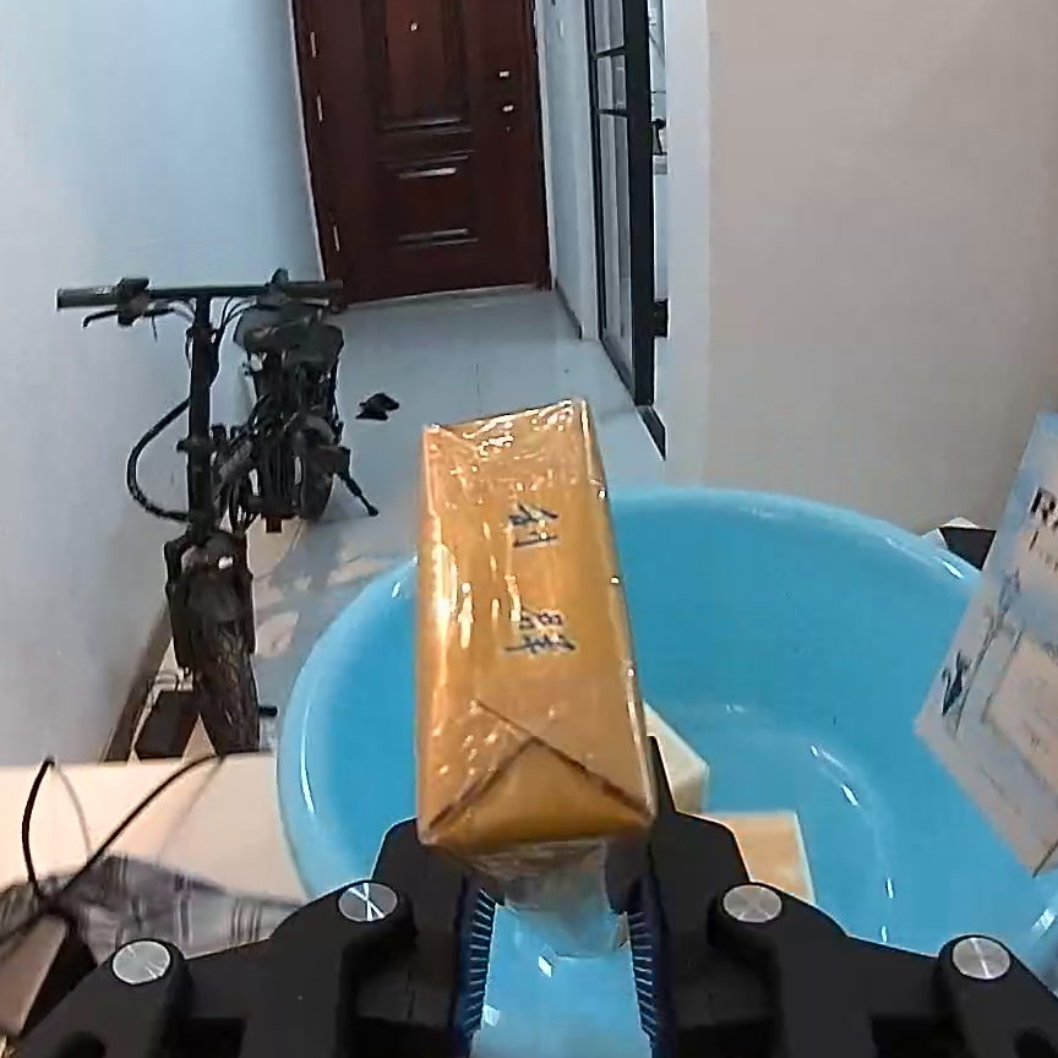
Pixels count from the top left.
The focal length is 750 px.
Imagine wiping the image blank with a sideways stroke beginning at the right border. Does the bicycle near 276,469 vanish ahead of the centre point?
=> No
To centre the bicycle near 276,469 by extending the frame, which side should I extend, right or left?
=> Left
